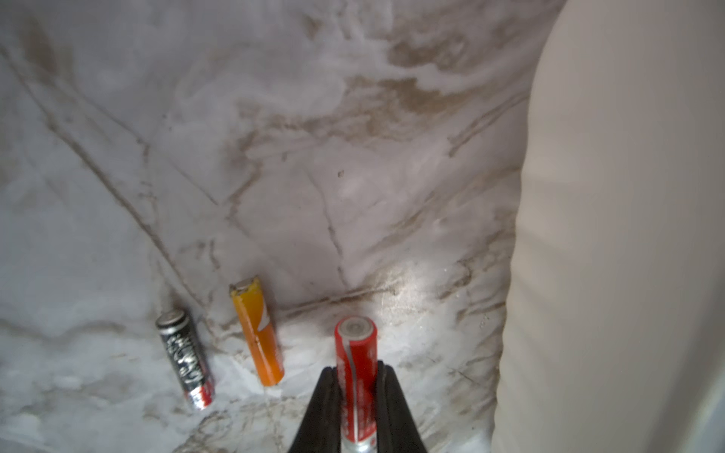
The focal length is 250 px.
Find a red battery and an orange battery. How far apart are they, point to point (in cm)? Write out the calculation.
Red battery: at (356, 331), depth ~ 8.1 cm
Orange battery: at (245, 293), depth ~ 9.2 cm
Difference across the image ~ 4.1 cm
Depth difference = 9.2 - 8.1 = 1.1 cm
Straight-line distance = sqrt(difference across the image**2 + depth difference**2) = sqrt(4.1**2 + 1.1**2) = 4.2 cm
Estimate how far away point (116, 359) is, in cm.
10.8
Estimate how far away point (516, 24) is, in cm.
7.5
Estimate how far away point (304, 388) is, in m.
0.119
